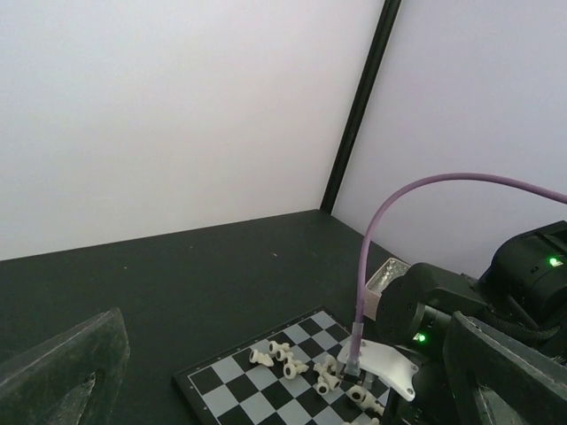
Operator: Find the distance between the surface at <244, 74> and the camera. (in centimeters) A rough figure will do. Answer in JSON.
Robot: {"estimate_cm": 71}
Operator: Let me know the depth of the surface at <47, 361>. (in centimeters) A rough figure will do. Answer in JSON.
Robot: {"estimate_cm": 7}
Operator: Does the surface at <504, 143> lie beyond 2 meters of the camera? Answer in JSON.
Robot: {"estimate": false}
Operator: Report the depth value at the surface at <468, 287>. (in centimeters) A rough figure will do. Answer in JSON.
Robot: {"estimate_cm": 28}
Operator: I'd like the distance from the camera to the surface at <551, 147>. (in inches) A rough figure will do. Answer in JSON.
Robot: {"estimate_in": 27}
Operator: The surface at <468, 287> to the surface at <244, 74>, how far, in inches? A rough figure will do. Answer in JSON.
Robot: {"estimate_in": 23}
